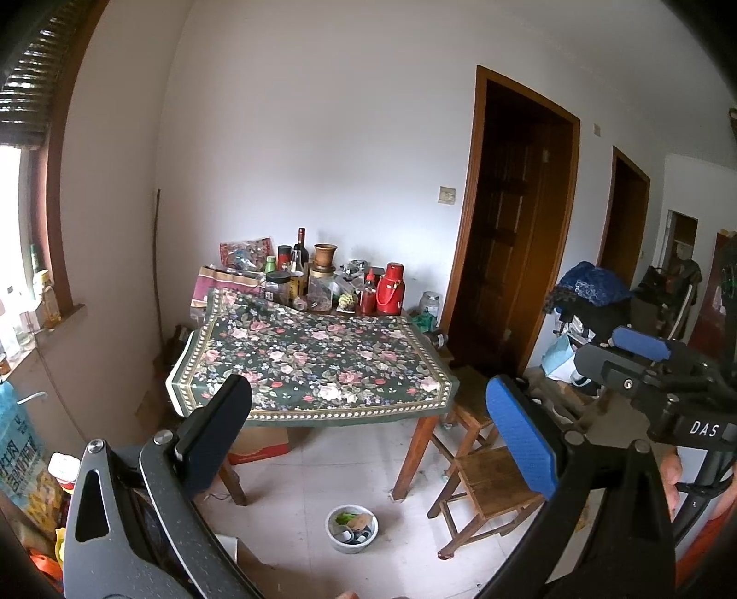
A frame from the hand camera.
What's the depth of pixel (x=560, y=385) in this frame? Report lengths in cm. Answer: 136.2 centimeters
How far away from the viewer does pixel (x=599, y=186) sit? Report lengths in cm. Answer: 143.3 centimeters
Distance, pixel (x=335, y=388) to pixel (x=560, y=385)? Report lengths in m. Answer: 1.461 meters
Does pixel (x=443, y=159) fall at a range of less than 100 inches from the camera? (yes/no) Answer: Yes
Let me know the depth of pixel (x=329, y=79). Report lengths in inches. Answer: 38.5 inches
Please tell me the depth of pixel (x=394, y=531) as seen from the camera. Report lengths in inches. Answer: 33.4 inches
